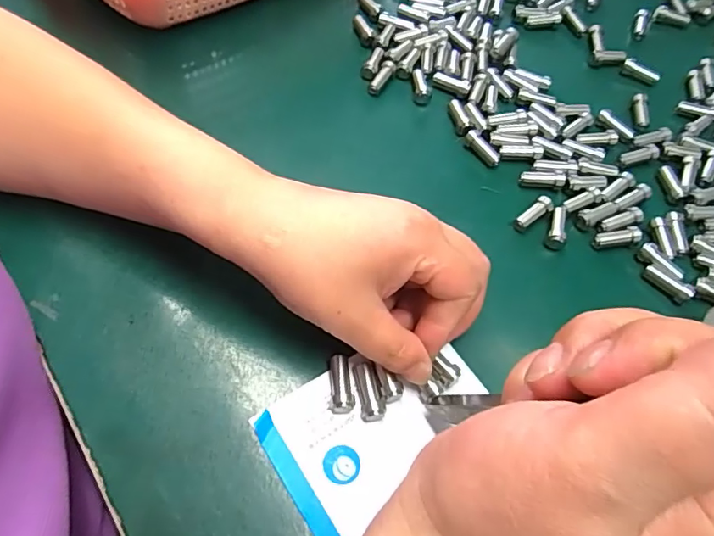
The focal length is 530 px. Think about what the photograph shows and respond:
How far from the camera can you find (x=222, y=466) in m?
0.23

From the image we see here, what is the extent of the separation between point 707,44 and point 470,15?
0.19 metres

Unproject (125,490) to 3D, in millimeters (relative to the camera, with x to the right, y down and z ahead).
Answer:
(-99, 96, 226)

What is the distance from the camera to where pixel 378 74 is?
1.187 ft

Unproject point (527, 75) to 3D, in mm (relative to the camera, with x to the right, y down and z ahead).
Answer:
(120, -135, 370)

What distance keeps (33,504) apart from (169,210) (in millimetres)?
127

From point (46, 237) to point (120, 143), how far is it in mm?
93

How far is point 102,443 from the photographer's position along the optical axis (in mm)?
234

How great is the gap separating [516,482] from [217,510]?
15.3 cm

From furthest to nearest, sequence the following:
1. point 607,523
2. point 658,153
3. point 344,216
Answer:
1. point 658,153
2. point 344,216
3. point 607,523

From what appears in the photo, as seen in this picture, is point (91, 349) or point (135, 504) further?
point (91, 349)

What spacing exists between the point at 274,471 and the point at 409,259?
0.367ft

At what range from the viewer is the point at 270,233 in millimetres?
216

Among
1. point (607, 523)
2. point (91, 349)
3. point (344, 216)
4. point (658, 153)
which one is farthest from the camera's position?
point (658, 153)

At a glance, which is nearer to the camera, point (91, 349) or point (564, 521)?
point (564, 521)

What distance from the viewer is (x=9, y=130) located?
24.7 centimetres

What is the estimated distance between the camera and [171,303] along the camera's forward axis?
0.27 m

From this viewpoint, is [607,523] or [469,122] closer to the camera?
[607,523]

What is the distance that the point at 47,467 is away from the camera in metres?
0.22

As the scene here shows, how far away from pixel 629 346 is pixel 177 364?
20.1 centimetres

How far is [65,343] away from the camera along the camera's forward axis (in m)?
0.26

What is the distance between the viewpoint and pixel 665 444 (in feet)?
0.34

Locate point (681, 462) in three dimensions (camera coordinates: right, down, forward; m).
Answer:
(0.064, 0.038, 0.103)
